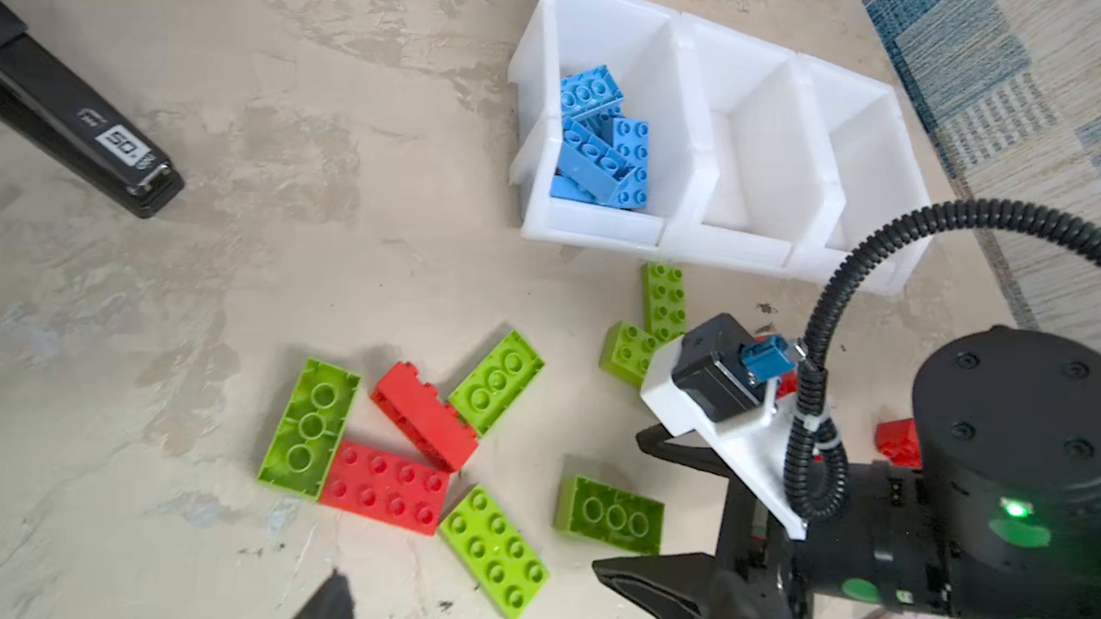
(1) Is a leftward sweep from the image centre the one that risks meeting the blue lego at (769, 356)?
Solution: no
(2) If this photo were flipped vertically, which side would the blue lego at (769, 356) be on, right or left?
Solution: right
(3) If this photo were converted to a disparity image with closer points shown lighter, which would be lighter, the blue lego at (769, 356) or the blue studded plastic brick at (591, 92)?
Solution: the blue lego
(4) If the gripper always grabs whichever remaining object is closest to the camera, would it grab the blue studded plastic brick at (591, 92) earlier than the blue lego at (769, 356)?
Solution: no
(5) If the picture were flipped upside down, would the lime green brick at (491, 547) be below the blue studded plastic brick at (591, 92)?
Solution: no
